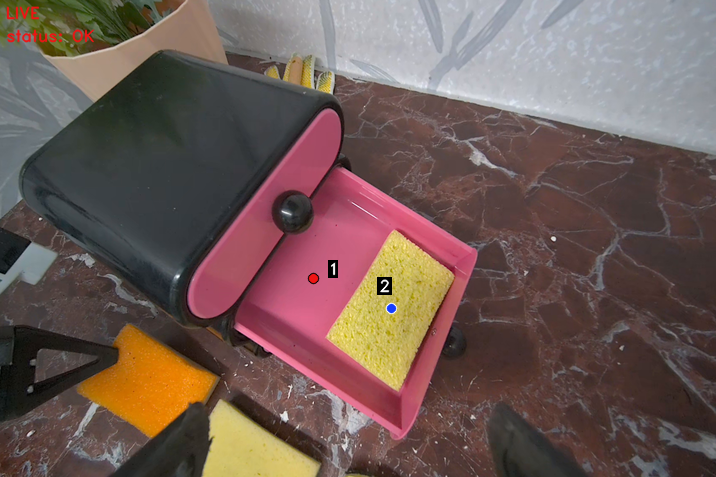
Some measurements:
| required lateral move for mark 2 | right |
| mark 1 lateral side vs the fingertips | left |
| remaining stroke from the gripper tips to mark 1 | 17.6 cm |
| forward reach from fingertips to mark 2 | 15.5 cm |
